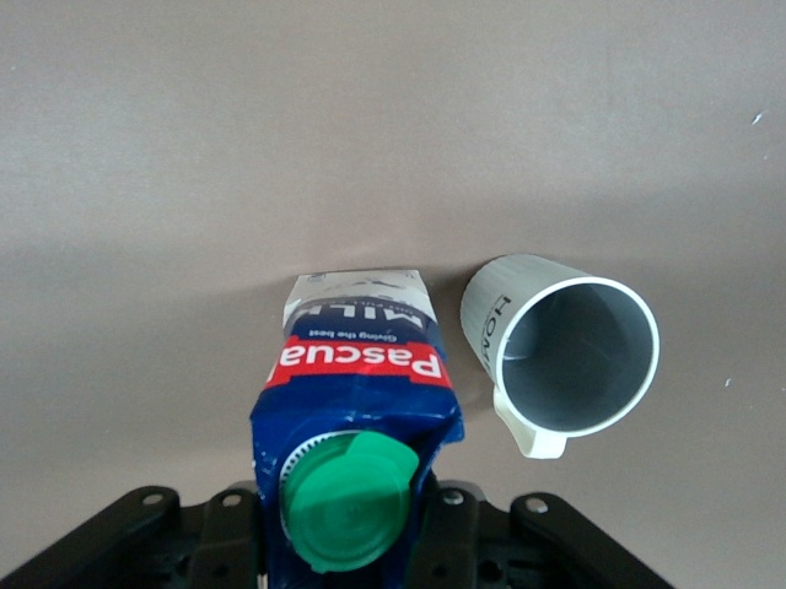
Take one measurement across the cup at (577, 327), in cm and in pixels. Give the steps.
True span ≈ 7.9 cm
Endpoints: (491, 379), (635, 293)
Apparent span = sqrt((635 - 491)^2 + (379 - 293)^2) = 168 px
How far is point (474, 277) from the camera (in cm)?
30.7
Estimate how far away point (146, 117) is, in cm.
27.6
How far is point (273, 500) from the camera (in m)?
0.112
